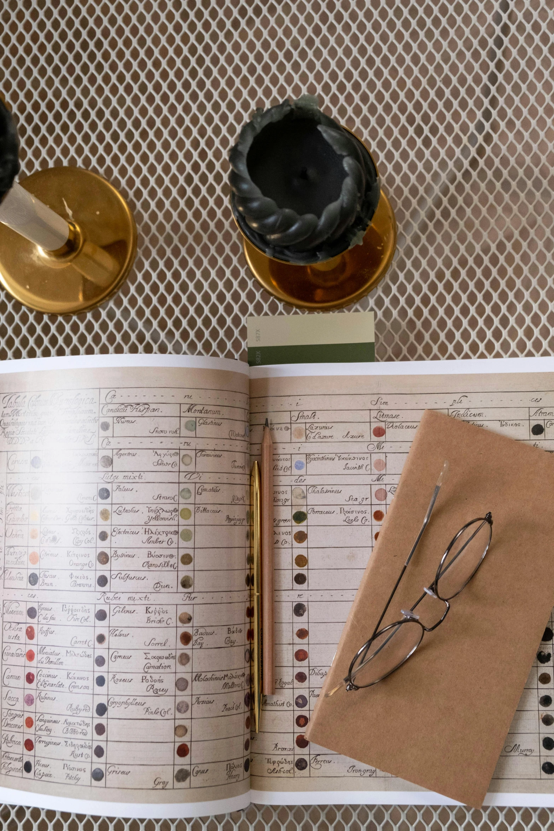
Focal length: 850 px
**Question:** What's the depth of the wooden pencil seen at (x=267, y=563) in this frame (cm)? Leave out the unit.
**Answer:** 53.1

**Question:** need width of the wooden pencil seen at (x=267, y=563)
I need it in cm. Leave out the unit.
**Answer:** 0.6

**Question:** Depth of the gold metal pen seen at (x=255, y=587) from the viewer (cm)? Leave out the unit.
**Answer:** 53.4

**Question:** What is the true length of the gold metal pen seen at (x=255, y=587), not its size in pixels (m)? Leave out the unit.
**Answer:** 0.168

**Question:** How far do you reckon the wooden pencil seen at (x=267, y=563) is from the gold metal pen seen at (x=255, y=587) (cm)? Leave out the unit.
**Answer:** 1.7

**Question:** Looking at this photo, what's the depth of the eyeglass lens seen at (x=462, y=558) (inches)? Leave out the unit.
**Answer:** 20.6

